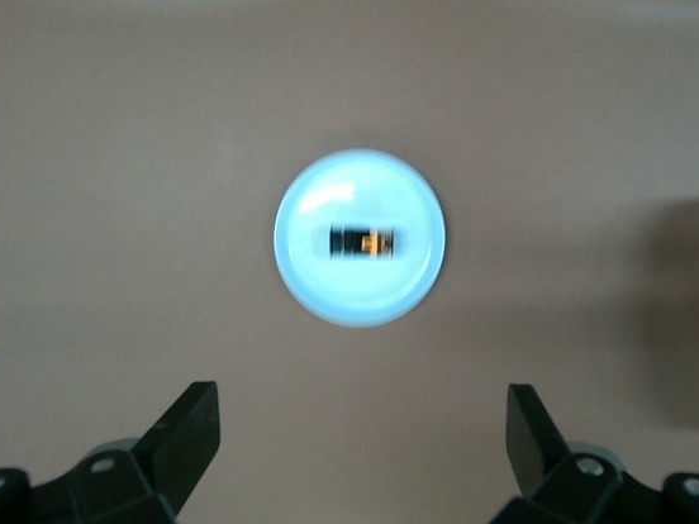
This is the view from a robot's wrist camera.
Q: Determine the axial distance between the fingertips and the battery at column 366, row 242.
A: 36.0 centimeters
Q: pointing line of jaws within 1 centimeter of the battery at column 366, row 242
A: No
